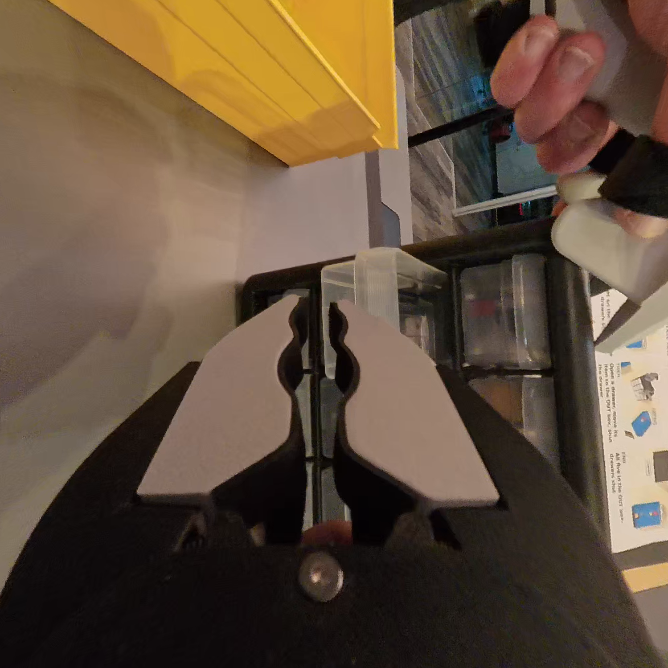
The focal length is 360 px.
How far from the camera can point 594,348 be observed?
6.89 inches

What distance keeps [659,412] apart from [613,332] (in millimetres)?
304

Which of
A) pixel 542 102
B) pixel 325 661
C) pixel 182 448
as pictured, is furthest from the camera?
pixel 542 102

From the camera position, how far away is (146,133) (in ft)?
0.703

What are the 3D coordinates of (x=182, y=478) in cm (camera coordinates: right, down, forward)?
(-2.8, 2.7, 6.5)

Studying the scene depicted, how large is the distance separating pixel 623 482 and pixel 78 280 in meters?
0.488

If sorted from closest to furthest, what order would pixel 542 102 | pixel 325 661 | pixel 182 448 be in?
pixel 325 661 < pixel 182 448 < pixel 542 102

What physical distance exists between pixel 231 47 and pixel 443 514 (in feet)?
0.785

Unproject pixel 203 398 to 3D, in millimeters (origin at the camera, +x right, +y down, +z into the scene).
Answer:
(-31, 15, 82)

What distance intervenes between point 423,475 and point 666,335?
1.469ft

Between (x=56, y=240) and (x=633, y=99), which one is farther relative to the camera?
(x=56, y=240)

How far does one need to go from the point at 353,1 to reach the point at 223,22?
8.07 inches

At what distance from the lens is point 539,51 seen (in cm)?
14.1

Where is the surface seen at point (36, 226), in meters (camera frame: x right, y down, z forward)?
(-0.142, -0.050, 0.163)

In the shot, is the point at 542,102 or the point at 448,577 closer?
the point at 448,577

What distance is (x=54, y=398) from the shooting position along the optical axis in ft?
0.544

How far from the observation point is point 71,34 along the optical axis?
0.590 ft

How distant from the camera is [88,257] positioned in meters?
0.182

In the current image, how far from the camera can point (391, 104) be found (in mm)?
297

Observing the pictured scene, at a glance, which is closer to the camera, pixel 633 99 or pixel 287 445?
pixel 287 445

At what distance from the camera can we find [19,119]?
15.9 cm

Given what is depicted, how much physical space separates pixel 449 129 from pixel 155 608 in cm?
197.0

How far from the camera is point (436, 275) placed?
0.643 feet
